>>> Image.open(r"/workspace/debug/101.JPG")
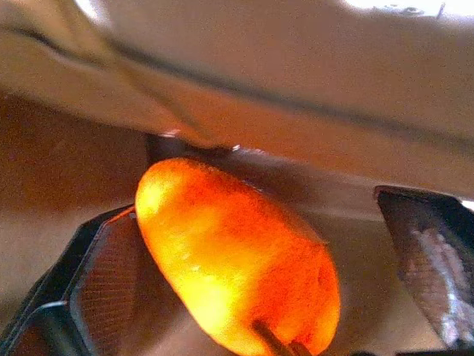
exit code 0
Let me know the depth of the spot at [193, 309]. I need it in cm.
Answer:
8.8 cm
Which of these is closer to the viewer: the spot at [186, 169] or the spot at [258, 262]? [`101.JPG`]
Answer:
the spot at [258, 262]
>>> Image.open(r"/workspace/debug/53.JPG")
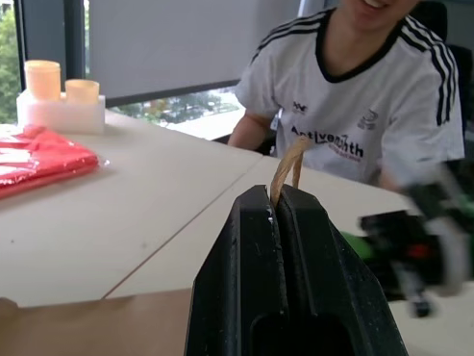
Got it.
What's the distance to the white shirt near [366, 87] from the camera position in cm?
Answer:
76.2 cm
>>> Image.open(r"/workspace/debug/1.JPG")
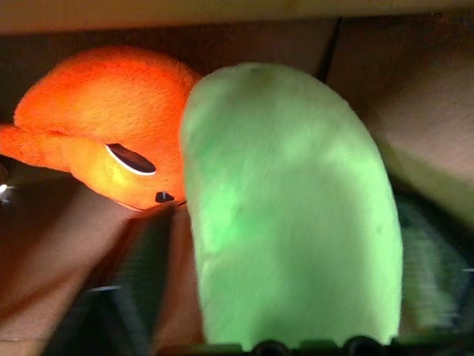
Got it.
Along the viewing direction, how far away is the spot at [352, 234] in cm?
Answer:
7.2 cm
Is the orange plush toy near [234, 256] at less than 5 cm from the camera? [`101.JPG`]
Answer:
no
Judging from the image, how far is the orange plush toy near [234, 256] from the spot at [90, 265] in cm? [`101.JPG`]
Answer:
3.5 cm
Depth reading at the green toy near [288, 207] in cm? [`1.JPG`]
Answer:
7.4 cm
